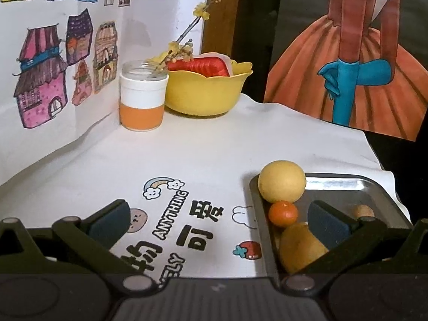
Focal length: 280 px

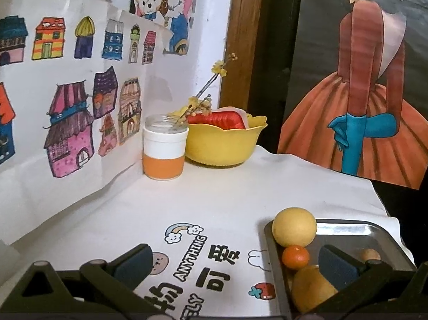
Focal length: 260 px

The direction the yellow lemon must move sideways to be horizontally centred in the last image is left.
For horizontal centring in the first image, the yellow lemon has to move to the left.
